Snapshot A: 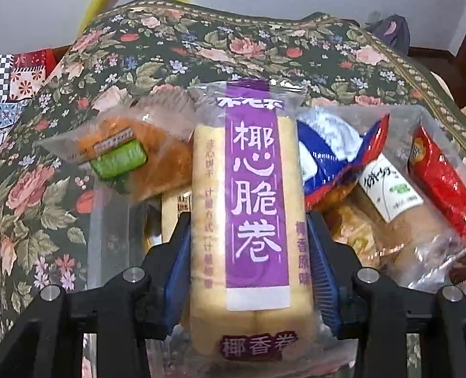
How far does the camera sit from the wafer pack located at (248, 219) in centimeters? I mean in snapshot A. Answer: 10 cm
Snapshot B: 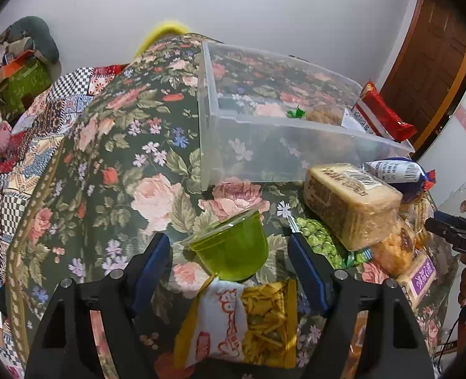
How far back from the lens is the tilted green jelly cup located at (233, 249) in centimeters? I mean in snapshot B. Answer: 11 cm
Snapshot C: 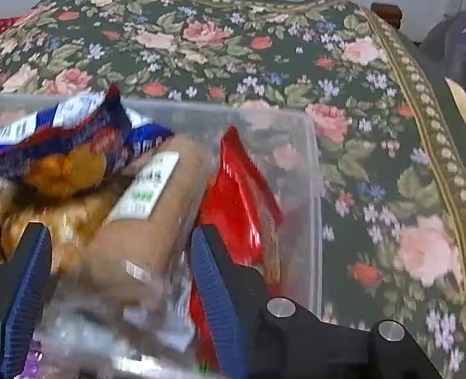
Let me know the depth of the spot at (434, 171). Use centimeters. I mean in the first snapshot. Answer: 16 cm
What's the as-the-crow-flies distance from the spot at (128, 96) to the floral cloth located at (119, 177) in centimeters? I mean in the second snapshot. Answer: 15 cm
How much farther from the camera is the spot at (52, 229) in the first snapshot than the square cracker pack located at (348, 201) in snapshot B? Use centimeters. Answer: 9 cm
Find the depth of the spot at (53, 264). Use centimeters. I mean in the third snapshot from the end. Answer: 18 cm
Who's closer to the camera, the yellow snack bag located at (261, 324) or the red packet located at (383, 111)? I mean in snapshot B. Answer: The yellow snack bag
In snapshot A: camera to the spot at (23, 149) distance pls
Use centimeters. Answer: 28 cm
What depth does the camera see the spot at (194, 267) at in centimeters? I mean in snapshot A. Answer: 10 cm
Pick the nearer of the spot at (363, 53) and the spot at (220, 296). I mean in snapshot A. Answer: The spot at (220, 296)
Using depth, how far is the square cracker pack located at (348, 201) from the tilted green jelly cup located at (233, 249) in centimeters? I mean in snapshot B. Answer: 8 cm
